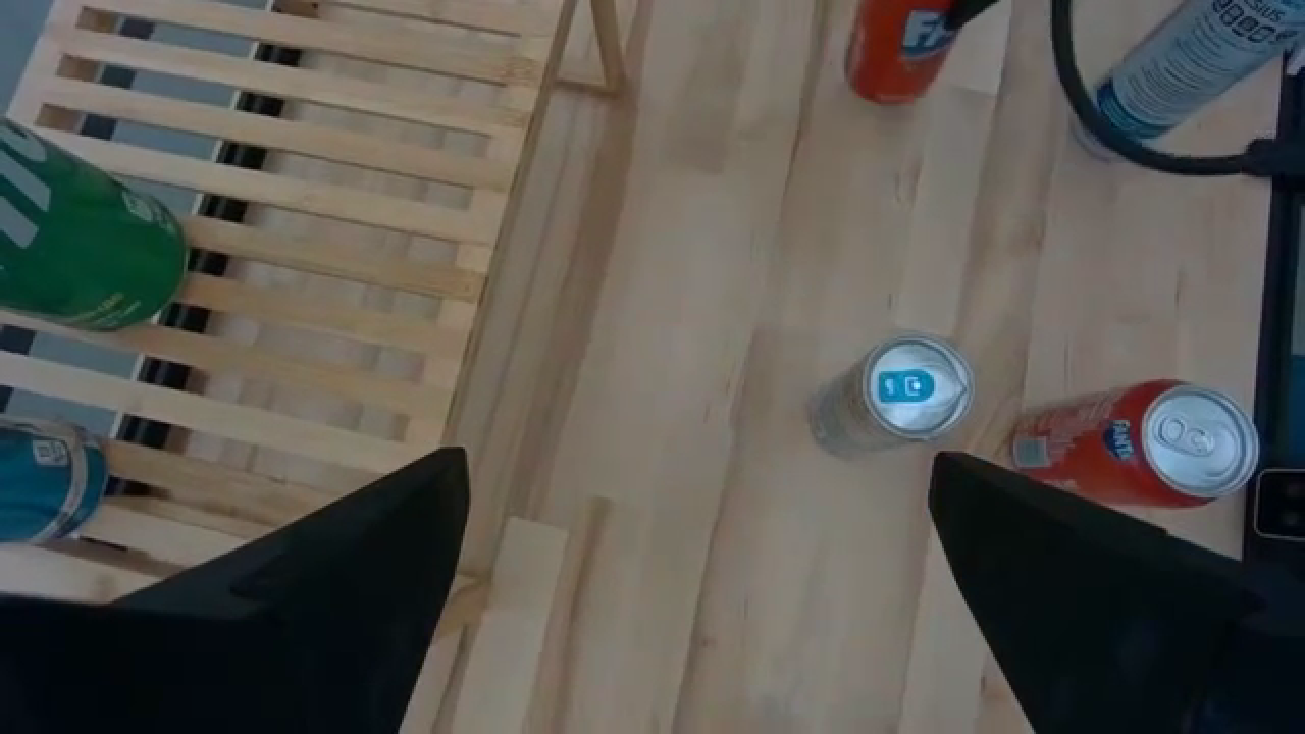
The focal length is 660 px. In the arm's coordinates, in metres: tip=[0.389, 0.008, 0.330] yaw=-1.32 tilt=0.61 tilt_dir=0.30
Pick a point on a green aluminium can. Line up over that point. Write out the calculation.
Green aluminium can: pixel (92, 241)
Going straight down, the gripper lands at: (693, 533)
Offset right in the image ~ -0.226 m
Offset up in the image ~ 0.103 m
Image right, in the arm's axes = (cos(yaw), sin(yaw)) = (cos(-1.32), sin(-1.32)) = (0.248, -0.969)
Image up, in the arm's axes = (-sin(yaw), cos(yaw)) = (0.969, 0.248)
Move = offset right * image right + offset up * image up = -0.226 * (0.248, -0.969) + 0.103 * (0.969, 0.248) = (0.044, 0.245) m
New position = tip + move = (0.389, 0.008) + (0.044, 0.245) = (0.433, 0.253) m
Length of the move = sqrt(0.044**2 + 0.245**2) = 0.249 m
Lined up before moving (within 0.02 m)? 0.249 >= 0.02, so no
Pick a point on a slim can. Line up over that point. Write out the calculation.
Slim can: pixel (1149, 445)
Going straight down, the gripper lands at: (693, 533)
Offset right in the image ~ 0.222 m
Offset up in the image ~ 0.037 m
Image right, in the arm's axes = (cos(yaw), sin(yaw)) = (cos(-1.32), sin(-1.32)) = (0.248, -0.969)
Image up, in the arm's axes = (-sin(yaw), cos(yaw)) = (0.969, 0.248)
Move = offset right * image right + offset up * image up = 0.222 * (0.248, -0.969) + 0.037 * (0.969, 0.248) = (0.091, -0.206) m
New position = tip + move = (0.389, 0.008) + (0.091, -0.206) = (0.480, -0.198) m
Length of the move = sqrt(0.091**2 + (-0.206)**2) = 0.225 m
Lined up before moving (within 0.02 m)? 0.225 >= 0.02, so no
